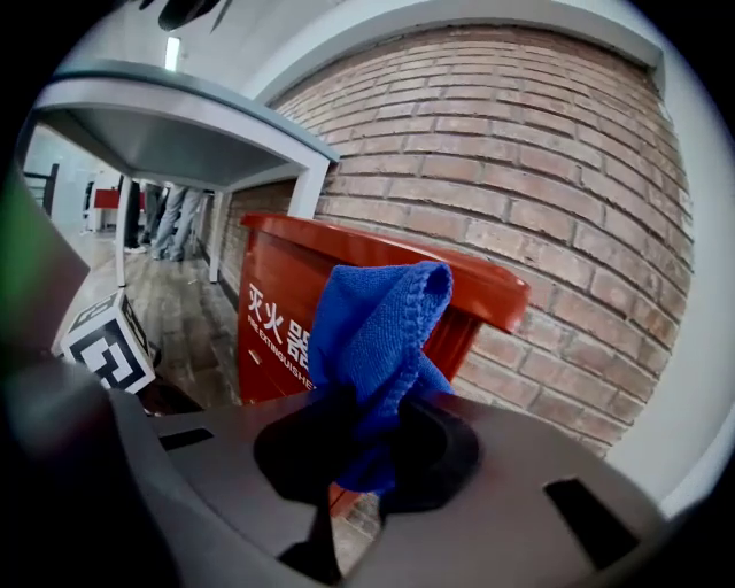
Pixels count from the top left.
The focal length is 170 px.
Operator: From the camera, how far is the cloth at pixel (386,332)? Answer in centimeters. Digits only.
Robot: 7.9
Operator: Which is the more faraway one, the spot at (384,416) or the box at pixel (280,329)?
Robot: box at pixel (280,329)
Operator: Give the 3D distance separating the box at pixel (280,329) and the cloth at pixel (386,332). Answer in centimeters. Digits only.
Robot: 15.1
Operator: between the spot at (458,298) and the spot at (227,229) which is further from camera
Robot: spot at (227,229)
